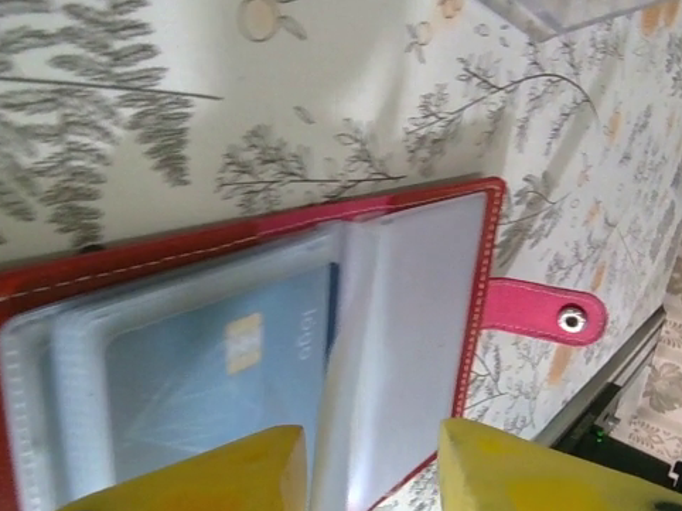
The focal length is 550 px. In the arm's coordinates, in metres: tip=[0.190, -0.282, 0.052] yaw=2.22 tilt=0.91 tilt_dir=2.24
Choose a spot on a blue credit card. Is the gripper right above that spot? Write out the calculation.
Blue credit card: pixel (224, 346)
Going straight down, the gripper lands at: (268, 389)
Gap right in the picture ≈ -0.008 m
Gap up in the picture ≈ 0.015 m
Picture right, in the arm's axes = (cos(yaw), sin(yaw)) = (cos(2.22), sin(2.22)) = (-0.605, 0.797)
Picture up, in the arm's axes = (-sin(yaw), cos(yaw)) = (-0.797, -0.605)
Move = gap right × picture right + gap up × picture up = -0.008 × (-0.605, 0.797) + 0.015 × (-0.797, -0.605) = (-0.007, -0.015) m
New position = tip + move = (0.190, -0.282) + (-0.007, -0.015) = (0.183, -0.297) m
Length of the move = √((-0.007)² + (-0.015)²) = 0.017 m
Lined up (within 0.02 m)? 0.017 < 0.02, so yes
